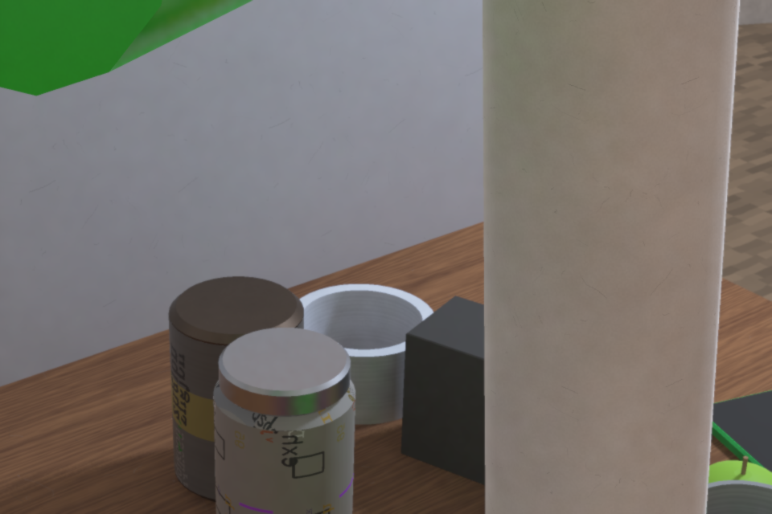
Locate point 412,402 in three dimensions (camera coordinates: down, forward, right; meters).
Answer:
(0.085, 0.907, 0.016)

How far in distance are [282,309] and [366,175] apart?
0.281m

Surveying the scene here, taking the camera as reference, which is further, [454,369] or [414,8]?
[414,8]

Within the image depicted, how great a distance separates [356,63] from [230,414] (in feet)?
1.220

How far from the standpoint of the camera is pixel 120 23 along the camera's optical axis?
35.3cm

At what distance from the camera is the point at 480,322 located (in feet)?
2.964

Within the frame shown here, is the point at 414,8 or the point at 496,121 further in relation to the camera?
the point at 414,8

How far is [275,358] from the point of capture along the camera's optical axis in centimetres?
78.2

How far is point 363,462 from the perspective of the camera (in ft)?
3.015

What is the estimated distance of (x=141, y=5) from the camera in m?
0.348

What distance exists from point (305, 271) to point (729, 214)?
98.23 inches

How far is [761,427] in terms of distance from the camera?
95.0cm

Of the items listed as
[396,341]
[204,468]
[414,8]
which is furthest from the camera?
[414,8]

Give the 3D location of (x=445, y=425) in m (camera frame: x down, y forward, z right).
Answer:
(0.097, 0.900, 0.034)

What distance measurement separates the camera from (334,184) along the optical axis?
1101 millimetres

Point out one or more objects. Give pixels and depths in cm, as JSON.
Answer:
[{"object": "jar", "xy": [284, 425], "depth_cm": 76.1}]

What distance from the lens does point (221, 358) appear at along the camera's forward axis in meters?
0.782

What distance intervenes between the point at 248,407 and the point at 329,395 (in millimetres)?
40
